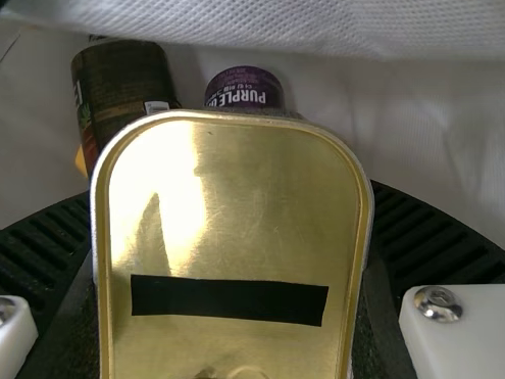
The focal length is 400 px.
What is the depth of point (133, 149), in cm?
7.8
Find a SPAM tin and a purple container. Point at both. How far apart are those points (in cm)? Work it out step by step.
SPAM tin: at (235, 161), depth ~ 8.0 cm
Purple container: at (245, 87), depth ~ 25.3 cm
Difference in the image plane ~ 4.7 cm
Depth difference = 25.3 - 8.0 = 17.3 cm
Straight-line distance = sqrt(difference in the image plane**2 + depth difference**2) = sqrt(4.7**2 + 17.3**2) = 17.9 cm
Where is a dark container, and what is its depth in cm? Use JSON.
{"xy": [122, 83], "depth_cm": 24.4}
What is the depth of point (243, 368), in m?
0.086
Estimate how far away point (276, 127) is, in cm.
7.9
